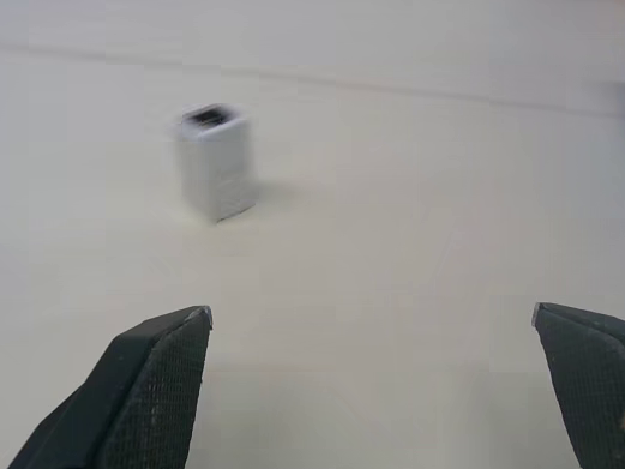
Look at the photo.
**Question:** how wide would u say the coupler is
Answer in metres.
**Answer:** 0.025 metres.

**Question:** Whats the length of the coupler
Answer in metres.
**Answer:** 0.040 metres.

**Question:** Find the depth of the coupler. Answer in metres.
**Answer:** 0.157 metres.

